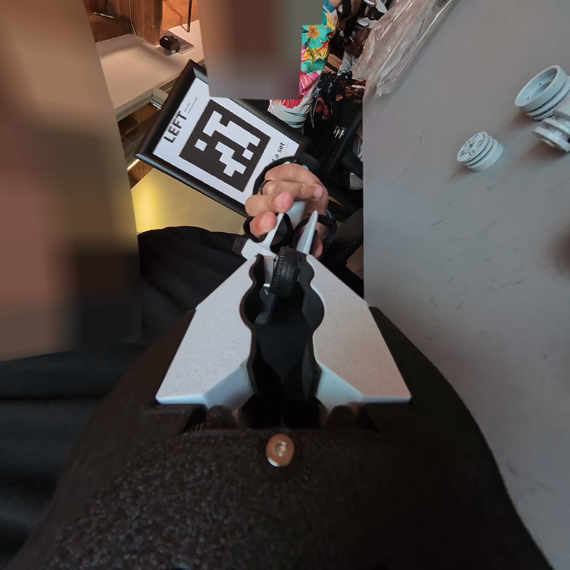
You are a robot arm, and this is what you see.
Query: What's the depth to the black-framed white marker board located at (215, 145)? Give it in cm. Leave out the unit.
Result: 52.5
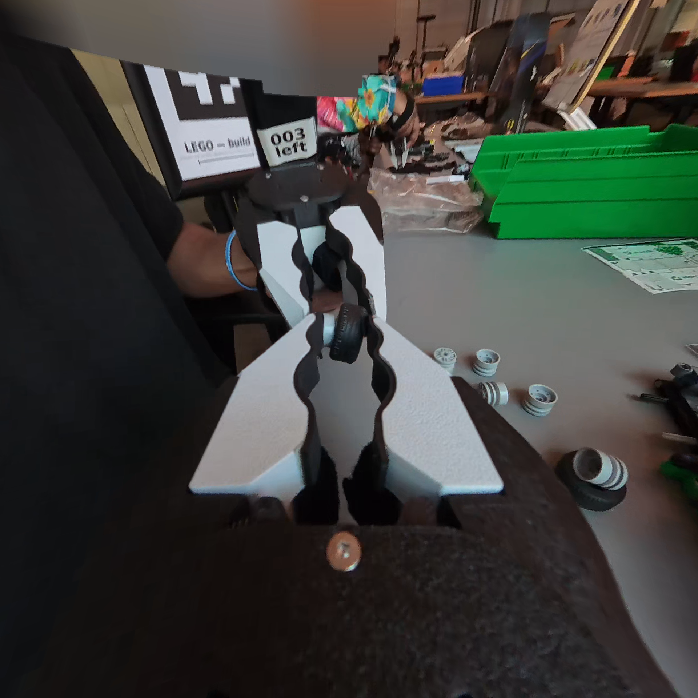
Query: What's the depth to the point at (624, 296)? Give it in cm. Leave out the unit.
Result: 30.6
